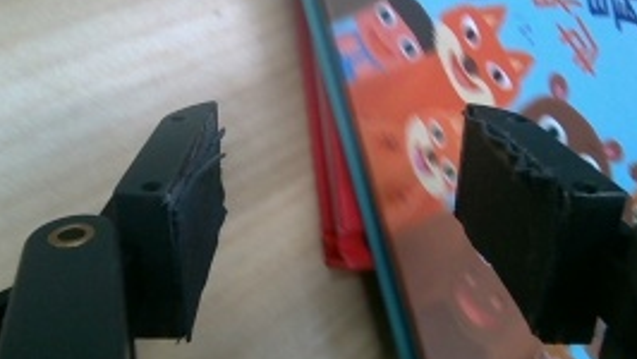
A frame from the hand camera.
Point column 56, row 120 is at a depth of 107 mm.
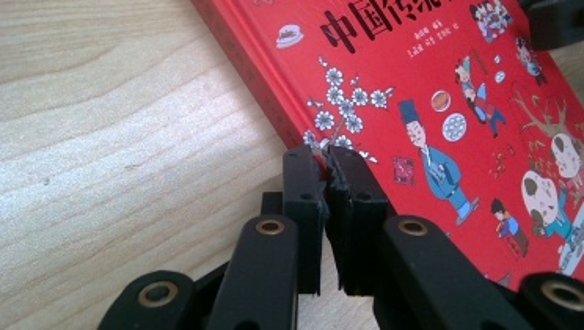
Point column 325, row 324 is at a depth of 106 mm.
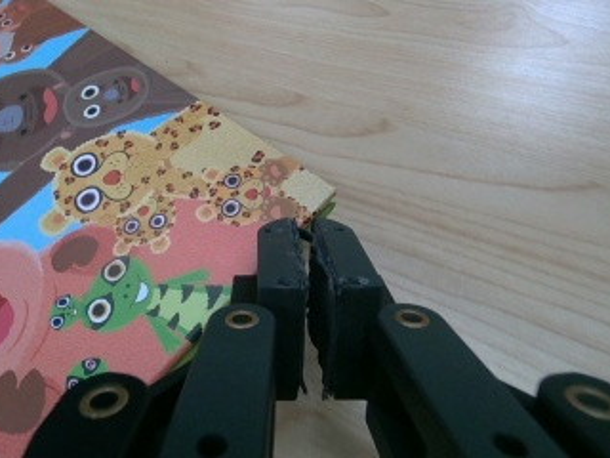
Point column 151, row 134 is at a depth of 127 mm.
